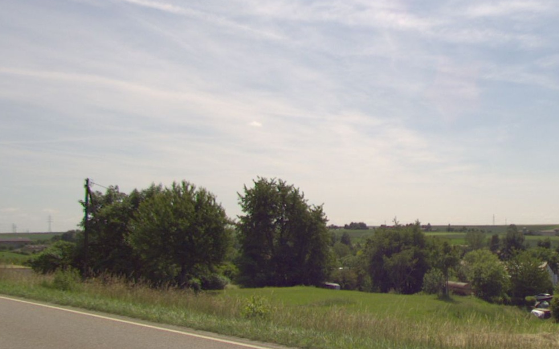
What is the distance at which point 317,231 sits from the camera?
68432mm

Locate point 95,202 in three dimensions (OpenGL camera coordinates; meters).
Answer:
(-17.06, -2.68, -56.98)

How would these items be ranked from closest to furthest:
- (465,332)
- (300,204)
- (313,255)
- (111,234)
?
(465,332)
(111,234)
(313,255)
(300,204)

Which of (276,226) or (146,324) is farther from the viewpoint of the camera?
(276,226)

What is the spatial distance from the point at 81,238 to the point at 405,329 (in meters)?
40.7

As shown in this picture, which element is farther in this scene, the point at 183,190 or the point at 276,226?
the point at 276,226

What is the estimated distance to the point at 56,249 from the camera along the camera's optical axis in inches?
2217

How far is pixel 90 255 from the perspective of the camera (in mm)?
56242

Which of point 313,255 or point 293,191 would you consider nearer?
point 313,255

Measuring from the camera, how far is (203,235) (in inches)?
1688

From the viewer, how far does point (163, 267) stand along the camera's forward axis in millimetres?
45327

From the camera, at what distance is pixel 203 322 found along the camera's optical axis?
39.8ft

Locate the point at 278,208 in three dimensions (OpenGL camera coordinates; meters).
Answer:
(-0.01, -4.14, -71.79)

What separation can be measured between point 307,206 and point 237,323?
60794mm

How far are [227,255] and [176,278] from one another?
4.69m

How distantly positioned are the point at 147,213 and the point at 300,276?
26.7m

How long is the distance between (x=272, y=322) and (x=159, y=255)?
32651 millimetres

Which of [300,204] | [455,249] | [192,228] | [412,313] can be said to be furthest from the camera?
[300,204]

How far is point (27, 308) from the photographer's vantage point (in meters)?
15.3

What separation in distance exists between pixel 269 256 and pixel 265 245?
260 cm

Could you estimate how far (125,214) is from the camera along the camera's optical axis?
55.1 meters

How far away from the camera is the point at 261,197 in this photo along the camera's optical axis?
7167 cm

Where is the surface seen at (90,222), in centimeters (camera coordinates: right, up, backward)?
(-1765, -455, -5722)
